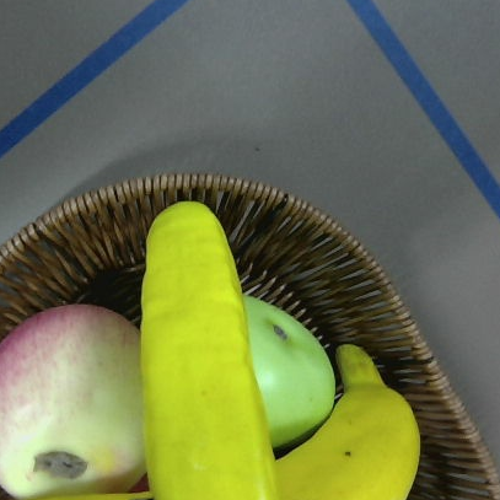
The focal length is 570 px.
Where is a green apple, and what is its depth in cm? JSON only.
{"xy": [295, 378], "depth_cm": 22.4}
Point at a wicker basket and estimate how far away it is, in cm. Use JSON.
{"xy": [80, 253], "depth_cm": 26.3}
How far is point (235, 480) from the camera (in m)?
0.14
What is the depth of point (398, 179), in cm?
29.1
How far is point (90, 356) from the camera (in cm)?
22.3
